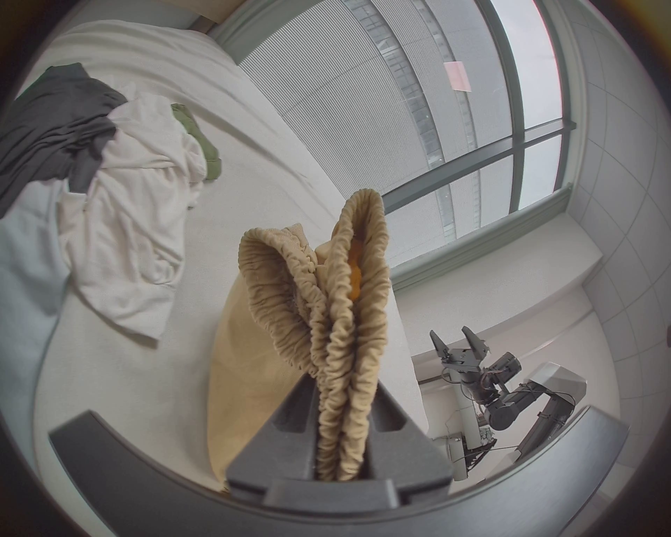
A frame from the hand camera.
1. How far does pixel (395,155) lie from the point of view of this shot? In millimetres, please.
About 1124 mm.
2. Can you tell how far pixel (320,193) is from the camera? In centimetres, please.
About 72.4 cm.
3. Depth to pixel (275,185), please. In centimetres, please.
About 41.8 cm.
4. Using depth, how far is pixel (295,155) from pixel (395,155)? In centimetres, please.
About 84.0 cm.
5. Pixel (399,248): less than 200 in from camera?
Yes.
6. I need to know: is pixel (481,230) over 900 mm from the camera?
Yes.
